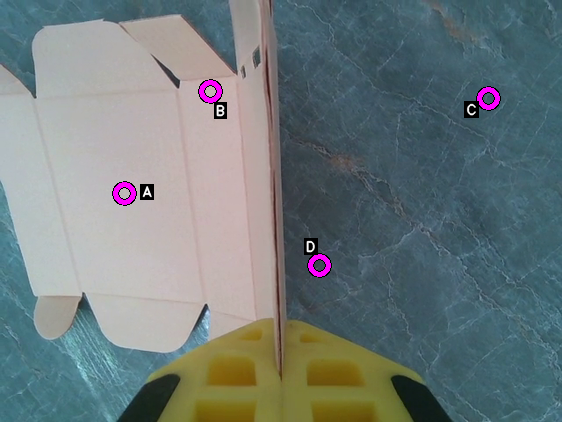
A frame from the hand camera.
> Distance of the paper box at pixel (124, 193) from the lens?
0.233 m
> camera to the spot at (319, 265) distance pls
0.229 m
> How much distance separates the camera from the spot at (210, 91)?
0.207 m
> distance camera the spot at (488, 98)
0.201 m
